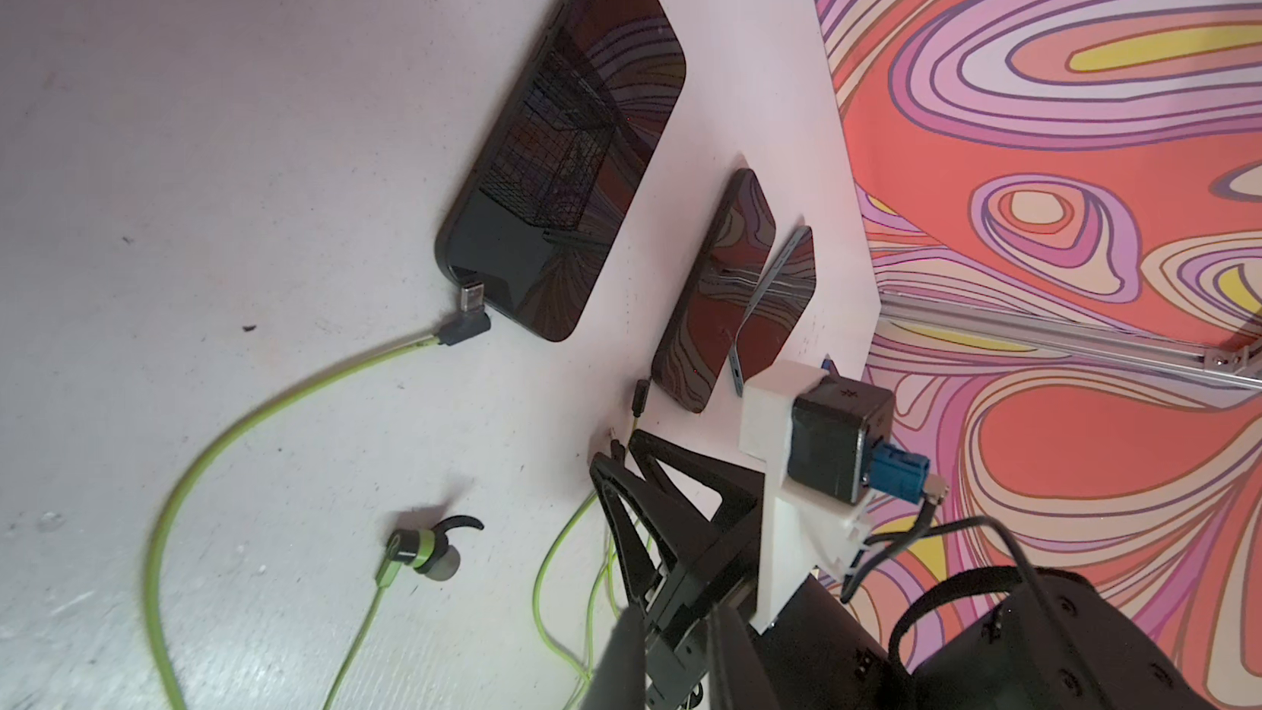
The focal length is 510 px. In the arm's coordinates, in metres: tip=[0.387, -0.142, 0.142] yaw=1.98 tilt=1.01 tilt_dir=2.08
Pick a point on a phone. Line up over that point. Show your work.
Phone: pixel (527, 236)
Going straight down, the gripper lands at: (331, 440)
Error right in the image: about 0.078 m
Error up in the image: about 0.048 m
Image right, in the arm's axes = (cos(yaw), sin(yaw)) = (cos(1.98), sin(1.98)) = (-0.398, 0.917)
Image up, in the arm's axes = (-sin(yaw), cos(yaw)) = (-0.917, -0.398)
Move = error right * image right + error up * image up = 0.078 * (-0.398, 0.917) + 0.048 * (-0.917, -0.398) = (-0.075, 0.052) m
Goal = tip + move = (0.387, -0.142) + (-0.075, 0.052) = (0.312, -0.090) m
Distance to move = sqrt((-0.075)^2 + 0.052^2) = 0.091 m
Lined up before moving (within 0.02 m)? 0.091 >= 0.02, so no
